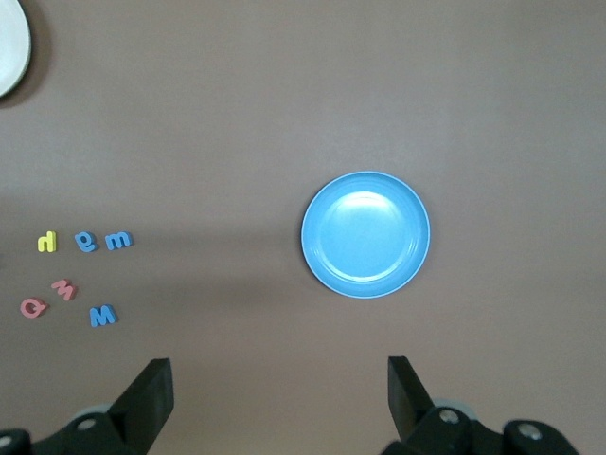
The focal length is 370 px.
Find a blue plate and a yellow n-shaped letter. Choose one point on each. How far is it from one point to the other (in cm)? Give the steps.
Blue plate: pixel (365, 231), depth ≈ 58.4 cm
Yellow n-shaped letter: pixel (47, 242), depth ≈ 58.2 cm
Gap in the image plane ≈ 50.8 cm
Depth gap = 58.4 - 58.2 = 0.2 cm
Distance = √(gap in the image plane² + depth gap²) = √(50.8² + 0.2²) = 50.8 cm
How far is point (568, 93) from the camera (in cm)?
56.5
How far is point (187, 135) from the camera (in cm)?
57.1
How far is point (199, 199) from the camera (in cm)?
58.2
